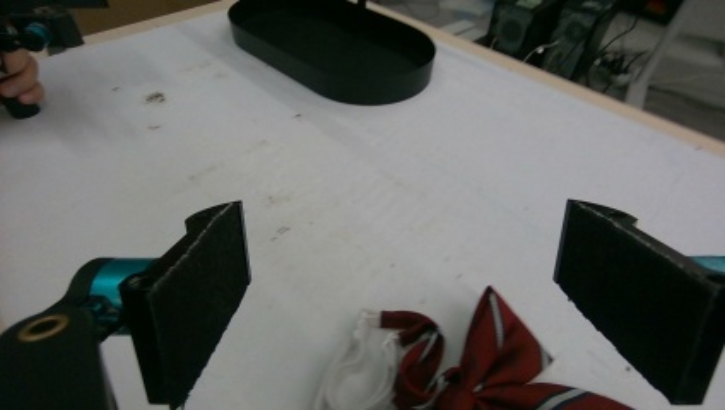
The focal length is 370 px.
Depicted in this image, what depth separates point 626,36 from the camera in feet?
6.852

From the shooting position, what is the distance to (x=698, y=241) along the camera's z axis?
0.888 feet

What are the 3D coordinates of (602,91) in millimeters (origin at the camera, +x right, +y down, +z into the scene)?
(1114, -524, 1710)

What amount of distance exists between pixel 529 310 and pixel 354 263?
11.5 centimetres

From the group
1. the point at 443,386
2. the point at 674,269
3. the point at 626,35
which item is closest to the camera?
the point at 674,269

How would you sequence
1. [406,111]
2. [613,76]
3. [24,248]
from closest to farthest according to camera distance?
1. [24,248]
2. [406,111]
3. [613,76]

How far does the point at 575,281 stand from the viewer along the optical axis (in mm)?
92

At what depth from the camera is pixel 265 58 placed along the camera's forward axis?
437mm

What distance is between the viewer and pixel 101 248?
25.7 cm

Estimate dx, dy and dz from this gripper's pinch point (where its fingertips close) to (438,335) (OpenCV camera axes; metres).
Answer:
(0.033, 0.066, 0.091)

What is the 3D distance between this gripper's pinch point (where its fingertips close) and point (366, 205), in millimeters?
177

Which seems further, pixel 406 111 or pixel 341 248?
pixel 406 111

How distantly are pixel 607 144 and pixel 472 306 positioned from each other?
9.19 inches

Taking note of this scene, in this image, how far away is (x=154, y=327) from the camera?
0.060 m

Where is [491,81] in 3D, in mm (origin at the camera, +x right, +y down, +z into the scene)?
(148, -141, 424)

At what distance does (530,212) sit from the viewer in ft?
0.945

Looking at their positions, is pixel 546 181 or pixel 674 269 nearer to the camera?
pixel 674 269

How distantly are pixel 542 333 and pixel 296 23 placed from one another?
49.5 centimetres

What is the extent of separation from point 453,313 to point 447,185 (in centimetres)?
11.5

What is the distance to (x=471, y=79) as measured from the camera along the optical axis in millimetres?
428

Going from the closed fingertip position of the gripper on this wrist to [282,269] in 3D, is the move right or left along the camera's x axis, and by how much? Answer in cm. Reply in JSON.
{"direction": "left", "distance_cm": 6.2}

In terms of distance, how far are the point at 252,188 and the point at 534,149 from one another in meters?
0.254

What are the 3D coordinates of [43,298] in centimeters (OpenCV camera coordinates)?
(-19.9, 5.9, 23.0)

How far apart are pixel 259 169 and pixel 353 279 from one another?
0.440ft

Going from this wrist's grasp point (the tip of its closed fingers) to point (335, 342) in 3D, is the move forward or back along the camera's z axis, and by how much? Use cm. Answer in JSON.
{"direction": "forward", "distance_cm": 10.3}

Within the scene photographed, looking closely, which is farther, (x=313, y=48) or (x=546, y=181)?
(x=313, y=48)

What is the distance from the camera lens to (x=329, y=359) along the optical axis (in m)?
0.208
